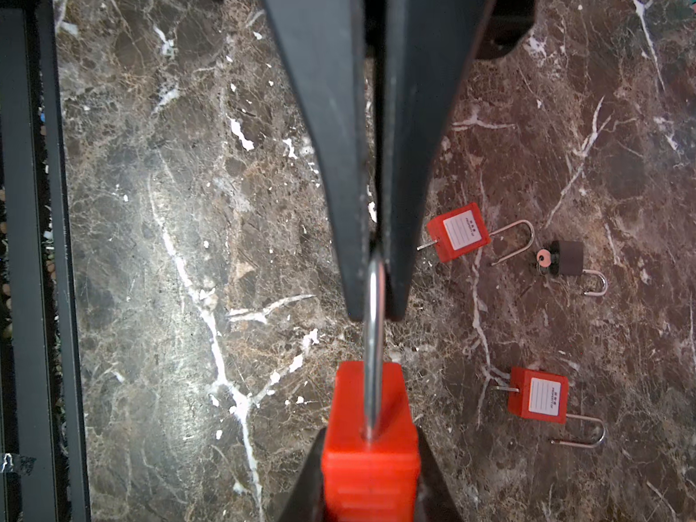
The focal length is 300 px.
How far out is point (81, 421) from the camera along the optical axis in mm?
238

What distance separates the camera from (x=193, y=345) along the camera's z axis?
251 millimetres

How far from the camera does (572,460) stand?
272 mm

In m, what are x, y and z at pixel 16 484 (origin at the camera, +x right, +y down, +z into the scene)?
(-0.237, 0.150, 0.226)

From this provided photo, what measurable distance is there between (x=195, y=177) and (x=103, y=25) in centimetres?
14.7

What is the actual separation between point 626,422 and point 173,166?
1.593 ft

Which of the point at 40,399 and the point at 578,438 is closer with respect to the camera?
the point at 40,399

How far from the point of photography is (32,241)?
0.25 m

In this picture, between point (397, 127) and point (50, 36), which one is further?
point (50, 36)

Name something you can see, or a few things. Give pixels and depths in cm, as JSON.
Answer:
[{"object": "dark spare", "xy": [569, 263], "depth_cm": 28.6}, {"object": "padlock", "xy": [369, 407], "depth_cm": 6.5}, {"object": "red spare", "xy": [457, 233], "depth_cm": 26.8}, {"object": "steel shackle", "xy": [376, 318], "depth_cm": 6.5}]

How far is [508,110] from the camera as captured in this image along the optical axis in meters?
0.32

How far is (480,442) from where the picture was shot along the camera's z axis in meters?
0.27

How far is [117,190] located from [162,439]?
190 millimetres

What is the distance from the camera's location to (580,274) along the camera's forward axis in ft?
0.95

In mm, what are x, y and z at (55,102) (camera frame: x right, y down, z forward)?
(-239, -122, 266)

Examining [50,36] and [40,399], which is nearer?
[40,399]

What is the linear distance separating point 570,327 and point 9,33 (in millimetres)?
554

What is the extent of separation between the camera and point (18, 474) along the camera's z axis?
0.23 m
